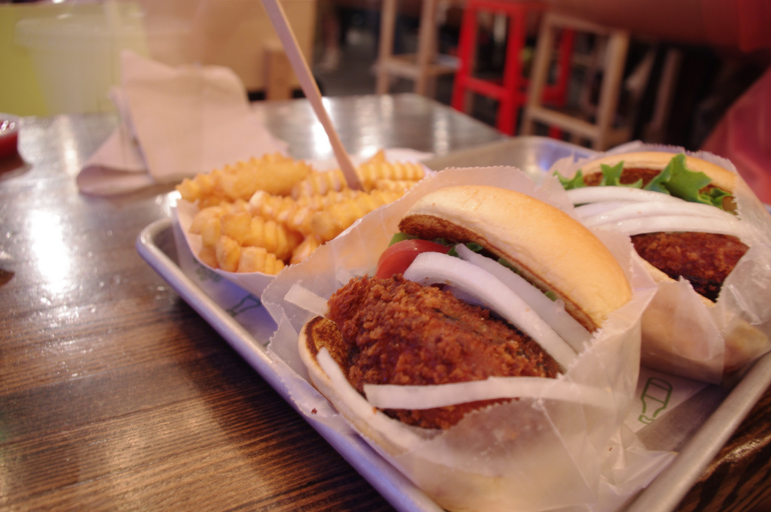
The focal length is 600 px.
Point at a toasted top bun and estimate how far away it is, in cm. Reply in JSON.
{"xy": [528, 244], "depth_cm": 23.1}
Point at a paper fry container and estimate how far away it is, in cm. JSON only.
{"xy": [196, 245], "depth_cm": 32.9}
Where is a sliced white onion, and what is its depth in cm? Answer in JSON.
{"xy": [484, 393], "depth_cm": 19.4}
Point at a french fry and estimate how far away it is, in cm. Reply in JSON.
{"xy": [348, 213], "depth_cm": 30.2}
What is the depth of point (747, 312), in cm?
27.2
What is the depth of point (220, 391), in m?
0.254
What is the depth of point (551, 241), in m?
0.231
